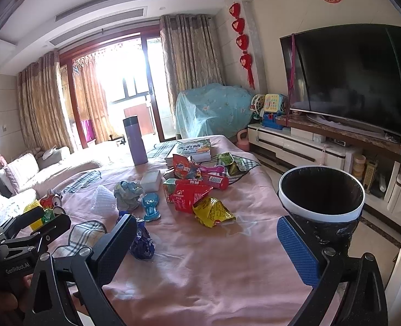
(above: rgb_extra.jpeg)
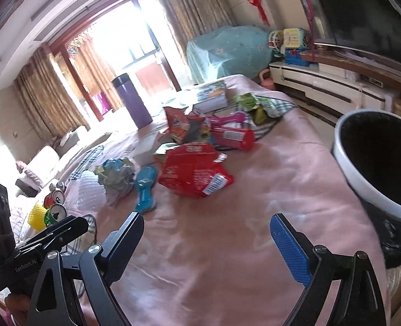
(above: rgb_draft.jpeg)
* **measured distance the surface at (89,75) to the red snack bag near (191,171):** 4.05 m
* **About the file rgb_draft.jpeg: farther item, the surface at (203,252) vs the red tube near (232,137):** the red tube near (232,137)
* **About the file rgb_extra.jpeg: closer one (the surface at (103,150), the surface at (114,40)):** the surface at (103,150)
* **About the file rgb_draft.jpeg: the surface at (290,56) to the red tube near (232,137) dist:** 1.42 m
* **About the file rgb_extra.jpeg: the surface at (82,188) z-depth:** 0.51 m
